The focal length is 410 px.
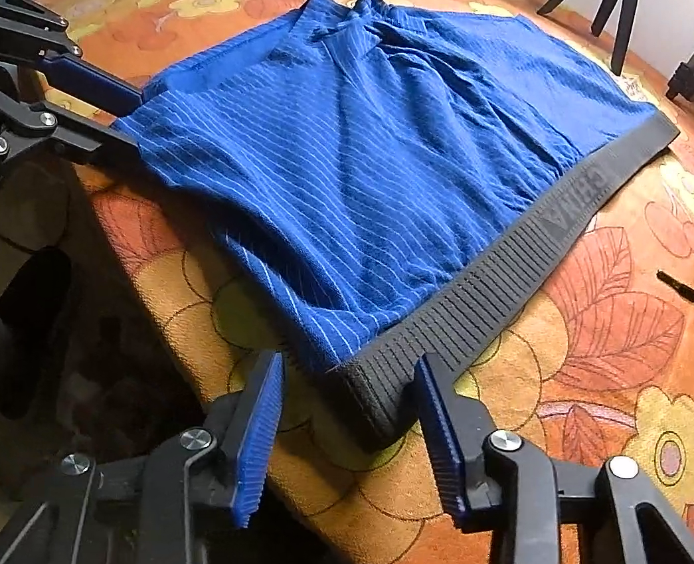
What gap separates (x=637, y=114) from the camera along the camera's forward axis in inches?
10.55

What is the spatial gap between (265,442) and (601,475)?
0.074m

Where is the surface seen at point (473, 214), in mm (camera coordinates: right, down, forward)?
(56, -30, 175)

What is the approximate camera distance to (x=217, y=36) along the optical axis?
0.788 feet

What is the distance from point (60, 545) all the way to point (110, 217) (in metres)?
0.141

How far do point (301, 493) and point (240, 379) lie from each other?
0.139 ft

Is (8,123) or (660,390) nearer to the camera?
(8,123)

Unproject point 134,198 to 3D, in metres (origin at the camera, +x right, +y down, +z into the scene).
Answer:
(-0.092, -0.035, 0.159)

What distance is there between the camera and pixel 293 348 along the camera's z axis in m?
0.133

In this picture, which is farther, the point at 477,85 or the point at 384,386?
the point at 477,85

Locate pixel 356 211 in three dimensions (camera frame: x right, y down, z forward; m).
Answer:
(0.004, -0.029, 0.168)

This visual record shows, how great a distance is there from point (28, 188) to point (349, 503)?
0.819 m

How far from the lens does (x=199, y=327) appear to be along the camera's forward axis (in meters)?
0.137

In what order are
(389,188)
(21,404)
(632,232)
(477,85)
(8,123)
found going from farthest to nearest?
(21,404) > (477,85) > (632,232) > (389,188) > (8,123)

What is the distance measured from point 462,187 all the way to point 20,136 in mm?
185

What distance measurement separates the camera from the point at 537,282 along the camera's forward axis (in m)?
0.163

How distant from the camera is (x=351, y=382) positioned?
113mm

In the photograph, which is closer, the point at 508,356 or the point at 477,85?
the point at 508,356

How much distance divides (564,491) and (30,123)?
0.185 meters

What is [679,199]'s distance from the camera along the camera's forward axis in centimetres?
23.3

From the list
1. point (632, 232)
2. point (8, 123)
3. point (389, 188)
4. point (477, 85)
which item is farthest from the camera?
point (477, 85)

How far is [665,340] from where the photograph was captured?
166 millimetres

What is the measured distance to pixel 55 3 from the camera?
287 mm
